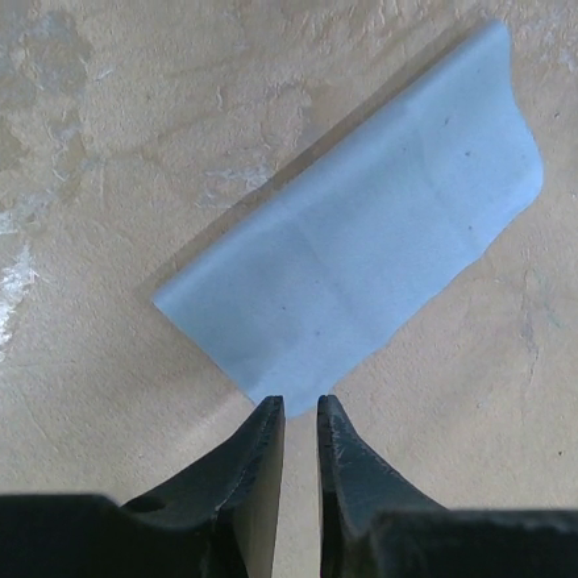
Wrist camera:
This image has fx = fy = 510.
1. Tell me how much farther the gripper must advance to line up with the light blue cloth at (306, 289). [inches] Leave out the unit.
1.6
